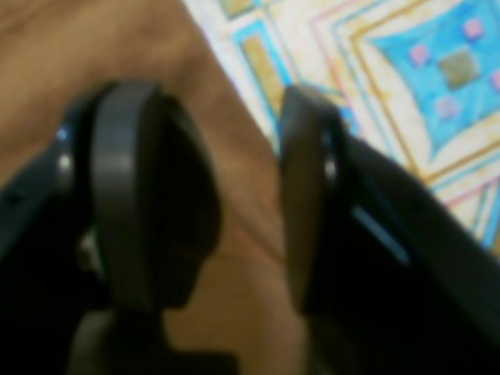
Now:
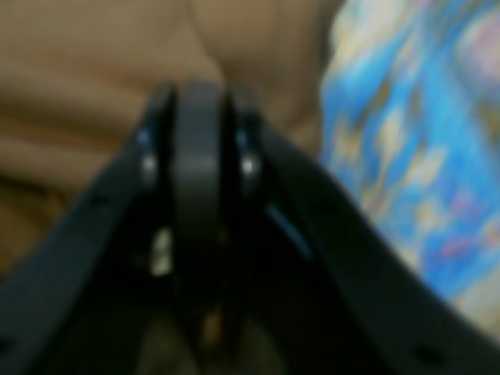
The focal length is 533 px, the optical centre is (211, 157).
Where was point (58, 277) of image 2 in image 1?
on the gripper
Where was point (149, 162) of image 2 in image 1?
on the gripper
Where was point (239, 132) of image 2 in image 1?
on the gripper
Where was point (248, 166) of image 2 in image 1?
on the gripper
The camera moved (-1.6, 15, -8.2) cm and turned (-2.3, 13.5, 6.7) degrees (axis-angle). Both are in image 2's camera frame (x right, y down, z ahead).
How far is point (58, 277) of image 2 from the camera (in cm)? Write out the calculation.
In image 1: it moves with the camera, so can't triangulate
Depth ≈ 6.9 cm
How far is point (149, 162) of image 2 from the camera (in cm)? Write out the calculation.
In image 1: it moves with the camera, so can't triangulate
Depth ≈ 9.0 cm
